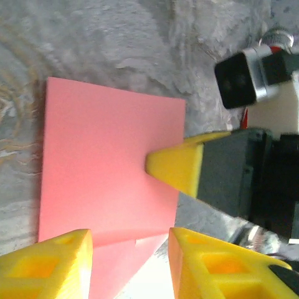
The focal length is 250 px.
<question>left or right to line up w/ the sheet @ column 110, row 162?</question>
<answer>I'd say left.</answer>
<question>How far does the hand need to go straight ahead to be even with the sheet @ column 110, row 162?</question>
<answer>0.071 metres or so.</answer>
